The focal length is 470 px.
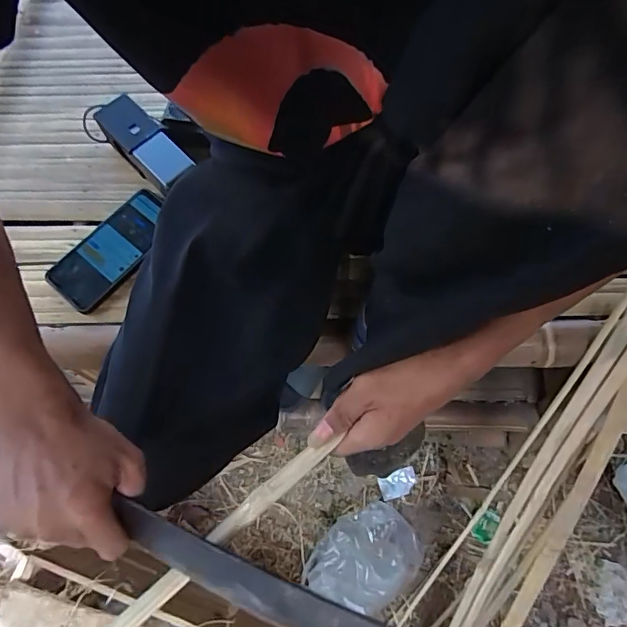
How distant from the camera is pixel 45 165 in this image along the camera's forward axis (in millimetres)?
662

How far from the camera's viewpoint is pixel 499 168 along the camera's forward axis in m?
0.184

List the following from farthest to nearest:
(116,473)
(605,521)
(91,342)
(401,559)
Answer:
(605,521)
(401,559)
(91,342)
(116,473)

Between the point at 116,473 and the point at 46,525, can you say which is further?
the point at 116,473

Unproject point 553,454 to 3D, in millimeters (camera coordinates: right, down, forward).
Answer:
(326, 192, 641)

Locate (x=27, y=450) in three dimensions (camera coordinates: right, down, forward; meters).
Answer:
(-0.195, 0.093, 0.321)

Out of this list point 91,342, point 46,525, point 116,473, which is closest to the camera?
point 46,525

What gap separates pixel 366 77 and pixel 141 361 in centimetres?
34.4

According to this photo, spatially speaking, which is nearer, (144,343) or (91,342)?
(144,343)

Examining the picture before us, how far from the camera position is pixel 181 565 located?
32.8 centimetres

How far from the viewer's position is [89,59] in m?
0.737

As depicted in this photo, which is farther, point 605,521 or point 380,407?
point 605,521

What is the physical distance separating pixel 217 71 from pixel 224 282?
0.206 meters

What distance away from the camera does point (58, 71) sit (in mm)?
731

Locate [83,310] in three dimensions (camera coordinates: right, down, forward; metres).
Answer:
(-0.283, -0.003, 0.582)

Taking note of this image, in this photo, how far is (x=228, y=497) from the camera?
3.735ft

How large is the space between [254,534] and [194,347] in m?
0.787

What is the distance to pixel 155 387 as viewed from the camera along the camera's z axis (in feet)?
1.556

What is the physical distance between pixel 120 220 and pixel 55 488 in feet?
1.304

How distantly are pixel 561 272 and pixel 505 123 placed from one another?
7.7 cm

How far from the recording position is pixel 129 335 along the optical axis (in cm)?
49.3

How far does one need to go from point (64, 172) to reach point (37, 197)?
0.052 meters

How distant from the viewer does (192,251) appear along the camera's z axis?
1.528 ft
